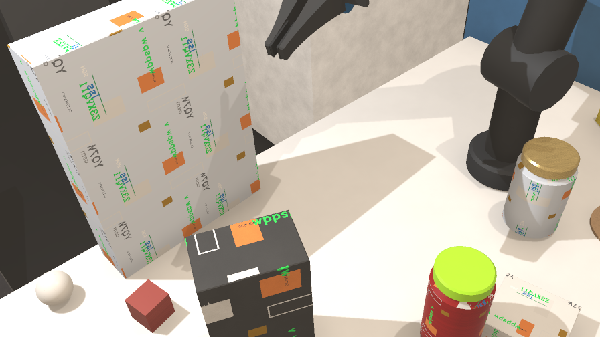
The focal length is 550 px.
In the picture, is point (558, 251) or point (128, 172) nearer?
point (128, 172)

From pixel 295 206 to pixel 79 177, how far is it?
0.285m

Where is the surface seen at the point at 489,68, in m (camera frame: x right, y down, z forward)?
(0.229, -0.121, 0.665)

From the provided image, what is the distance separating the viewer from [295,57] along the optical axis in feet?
5.692

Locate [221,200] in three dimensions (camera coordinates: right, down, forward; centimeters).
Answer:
(-10.2, 4.1, 71.5)

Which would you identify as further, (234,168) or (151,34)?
(234,168)

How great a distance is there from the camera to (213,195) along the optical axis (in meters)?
0.700

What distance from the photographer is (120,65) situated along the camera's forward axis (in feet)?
1.707

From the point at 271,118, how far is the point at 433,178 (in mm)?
1344

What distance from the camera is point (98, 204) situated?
1.901ft

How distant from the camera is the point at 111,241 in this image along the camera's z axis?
2.022 ft

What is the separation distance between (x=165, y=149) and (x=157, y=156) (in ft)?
0.037

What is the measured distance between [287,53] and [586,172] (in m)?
0.502

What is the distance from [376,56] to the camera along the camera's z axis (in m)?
1.878

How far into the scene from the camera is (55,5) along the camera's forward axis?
1484 mm

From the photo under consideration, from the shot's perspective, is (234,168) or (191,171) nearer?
(191,171)

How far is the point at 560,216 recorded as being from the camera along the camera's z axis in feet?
2.142

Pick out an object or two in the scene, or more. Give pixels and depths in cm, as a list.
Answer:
- block [150, 305]: 59.1 cm
- jar [540, 186]: 61.4 cm
- box [146, 119]: 57.0 cm
- ball [54, 287]: 61.5 cm
